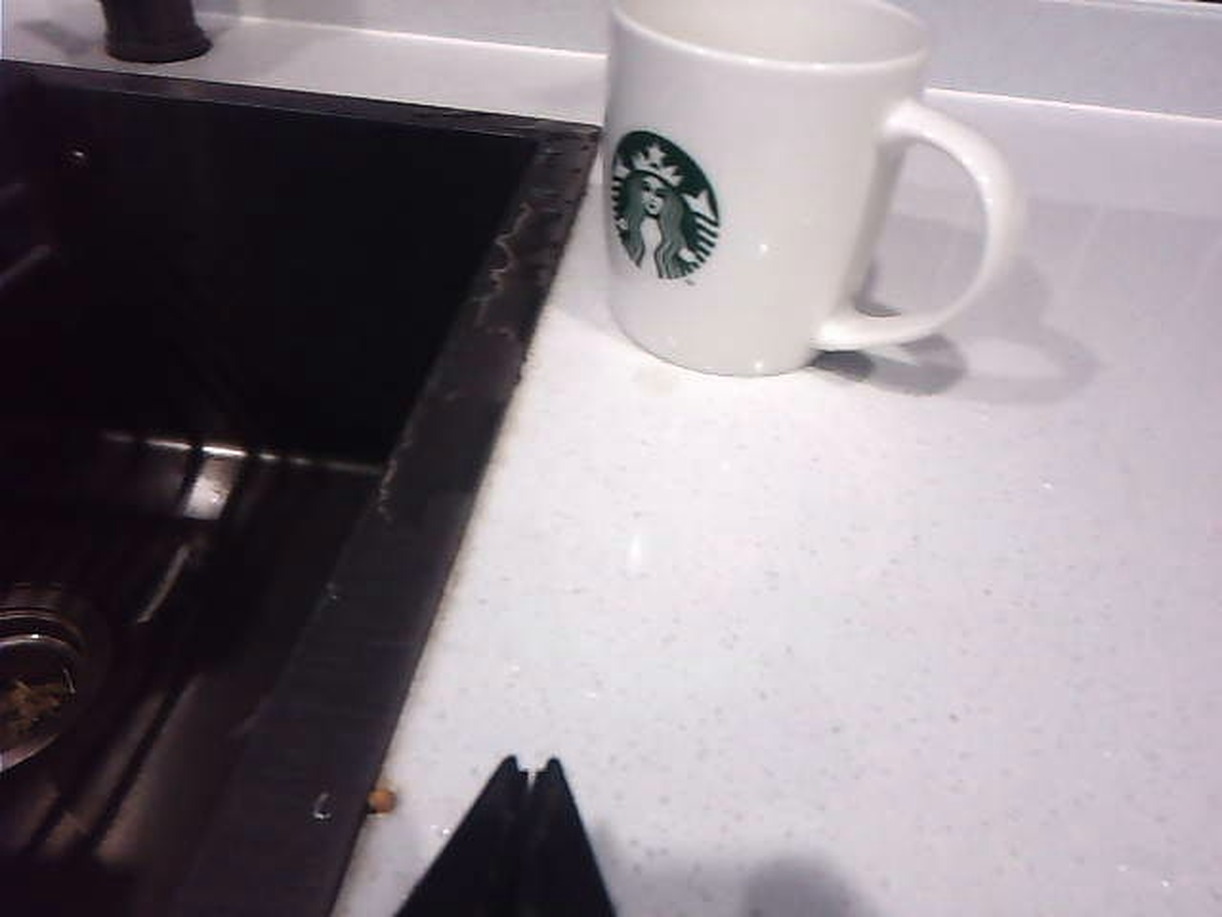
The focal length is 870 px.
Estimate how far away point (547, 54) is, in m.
0.486
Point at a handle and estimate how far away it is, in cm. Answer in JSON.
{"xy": [913, 123], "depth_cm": 21.5}
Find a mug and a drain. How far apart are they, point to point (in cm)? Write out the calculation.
Mug: at (766, 115), depth ~ 20.7 cm
Drain: at (52, 635), depth ~ 41.1 cm
Difference in the image plane ~ 34.5 cm
Depth difference = 41.1 - 20.7 = 20.4 cm
Straight-line distance = sqrt(difference in the image plane**2 + depth difference**2) = sqrt(34.5**2 + 20.4**2) = 40.1 cm
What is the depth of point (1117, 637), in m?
0.195
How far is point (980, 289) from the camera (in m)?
0.218
